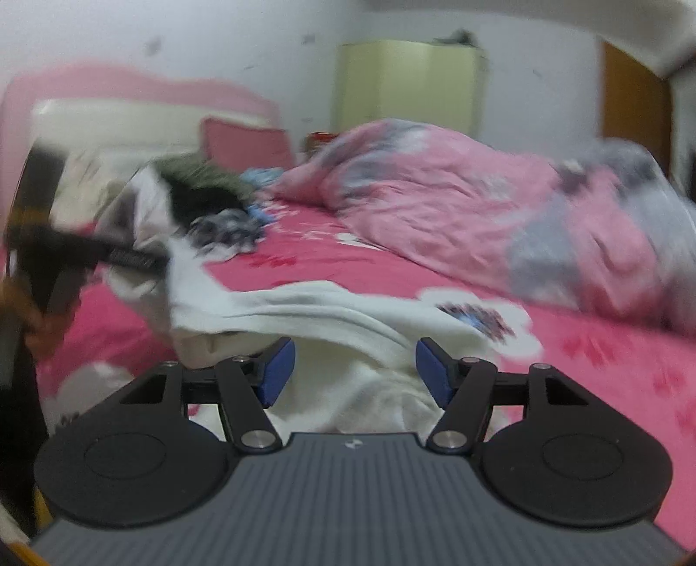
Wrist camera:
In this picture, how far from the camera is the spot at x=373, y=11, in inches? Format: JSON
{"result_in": 92.9}
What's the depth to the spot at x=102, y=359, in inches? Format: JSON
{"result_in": 8.9}
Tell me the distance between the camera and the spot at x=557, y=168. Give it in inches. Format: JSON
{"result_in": 29.0}
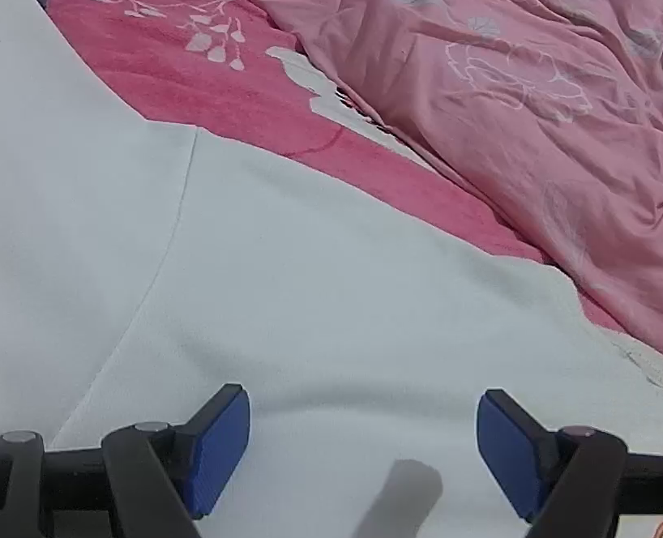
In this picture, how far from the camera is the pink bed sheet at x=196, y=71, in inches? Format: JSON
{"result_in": 12.3}
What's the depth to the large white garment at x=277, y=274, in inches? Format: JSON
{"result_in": 7.9}
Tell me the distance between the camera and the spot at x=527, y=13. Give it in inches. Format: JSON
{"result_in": 20.7}
